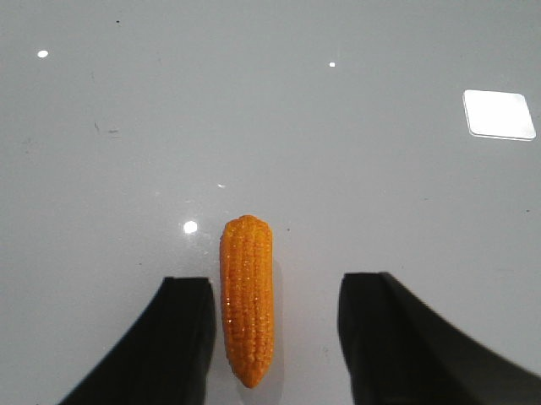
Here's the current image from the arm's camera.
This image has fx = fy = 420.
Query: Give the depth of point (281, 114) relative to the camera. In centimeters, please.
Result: 49 cm
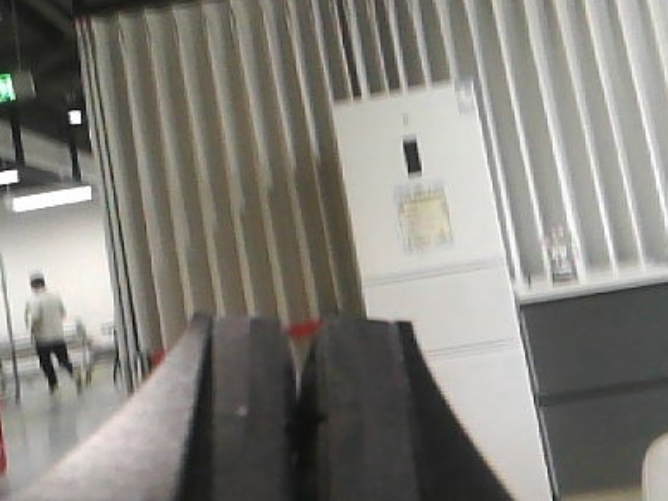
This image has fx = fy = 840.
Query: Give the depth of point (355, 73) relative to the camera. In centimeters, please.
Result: 413 cm
